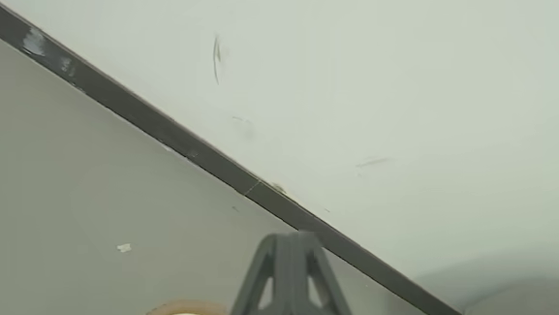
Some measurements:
**Question:** In terms of distance to the camera, which is greater: pixel [154, 278] or pixel [221, 114]?
A. pixel [154, 278]
B. pixel [221, 114]
**Answer:** B

**Question:** In this picture, how far from the camera is pixel [114, 252]?
A. 34.6 inches
B. 22.3 inches
**Answer:** B

**Question:** I'd like the distance from the camera to pixel [177, 49].
A. 9.4 inches
B. 24.6 inches
C. 39.8 inches
D. 15.2 inches
**Answer:** B

